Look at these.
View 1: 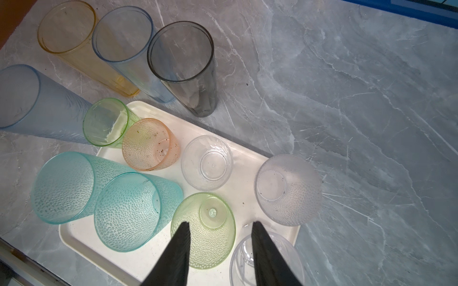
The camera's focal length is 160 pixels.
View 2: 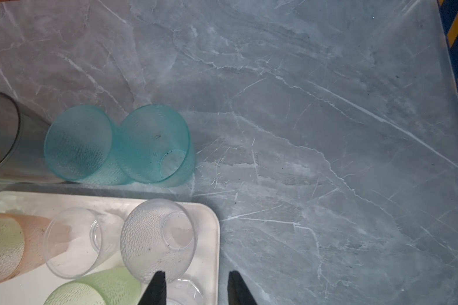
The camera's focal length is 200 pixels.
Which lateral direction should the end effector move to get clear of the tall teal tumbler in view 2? Right.
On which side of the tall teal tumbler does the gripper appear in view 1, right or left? Right.
